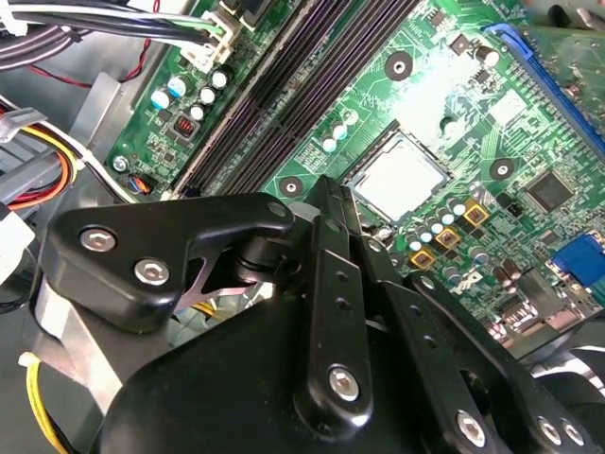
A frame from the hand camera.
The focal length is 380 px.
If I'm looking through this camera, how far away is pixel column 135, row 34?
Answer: 112 millimetres
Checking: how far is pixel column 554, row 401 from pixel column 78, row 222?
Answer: 116 millimetres
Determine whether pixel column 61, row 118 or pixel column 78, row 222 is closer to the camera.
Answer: pixel column 78, row 222
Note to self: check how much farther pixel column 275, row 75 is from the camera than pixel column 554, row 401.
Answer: 67 millimetres
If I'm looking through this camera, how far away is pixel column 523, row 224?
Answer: 203 millimetres
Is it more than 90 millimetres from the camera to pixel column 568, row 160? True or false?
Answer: true
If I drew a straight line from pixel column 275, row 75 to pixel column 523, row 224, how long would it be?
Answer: 153 millimetres
